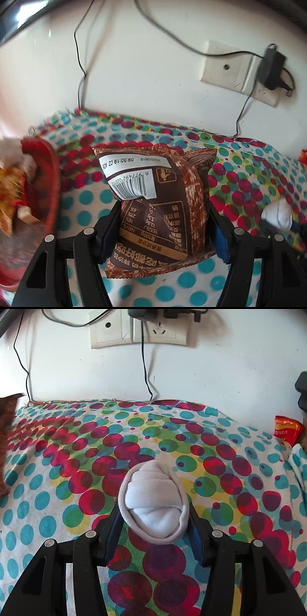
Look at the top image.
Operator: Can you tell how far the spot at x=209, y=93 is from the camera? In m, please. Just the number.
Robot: 0.261
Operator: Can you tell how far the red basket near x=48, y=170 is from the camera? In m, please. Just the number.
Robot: 0.235
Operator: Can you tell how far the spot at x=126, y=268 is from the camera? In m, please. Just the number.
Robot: 0.072
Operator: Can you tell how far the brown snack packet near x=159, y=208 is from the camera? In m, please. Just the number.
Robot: 0.082
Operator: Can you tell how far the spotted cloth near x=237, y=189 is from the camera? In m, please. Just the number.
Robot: 0.223
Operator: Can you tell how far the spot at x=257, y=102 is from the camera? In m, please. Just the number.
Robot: 0.234
